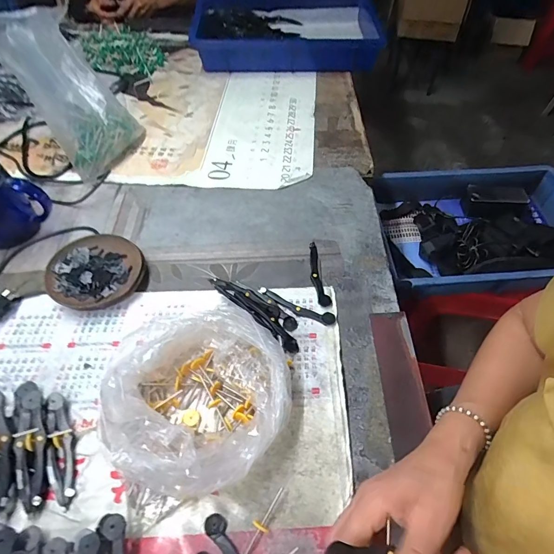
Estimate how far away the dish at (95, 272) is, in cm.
50.8
